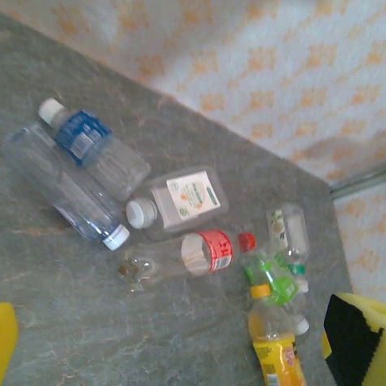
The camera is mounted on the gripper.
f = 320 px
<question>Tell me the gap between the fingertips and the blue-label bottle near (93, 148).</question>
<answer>12.7in</answer>
